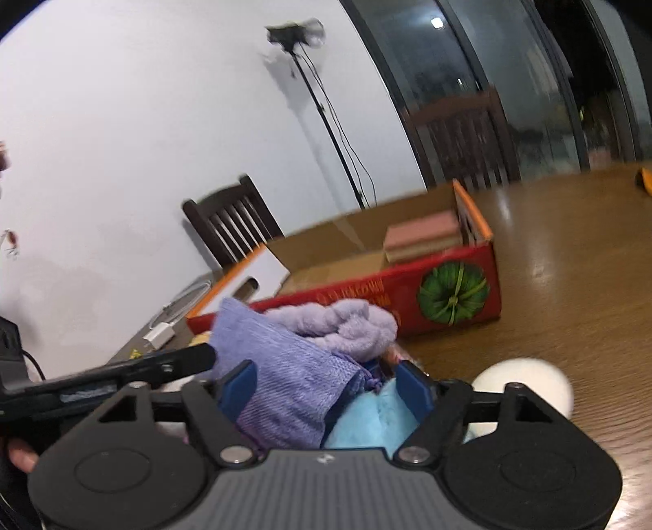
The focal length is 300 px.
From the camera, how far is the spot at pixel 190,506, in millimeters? 37 millimeters
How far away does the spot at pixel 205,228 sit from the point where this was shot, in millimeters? 871 millimeters
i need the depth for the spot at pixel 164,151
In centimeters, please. 82.9 centimeters
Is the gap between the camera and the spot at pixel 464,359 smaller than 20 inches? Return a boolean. True
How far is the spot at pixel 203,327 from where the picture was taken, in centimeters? 32.6 centimeters
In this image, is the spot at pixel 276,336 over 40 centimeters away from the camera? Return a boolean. False
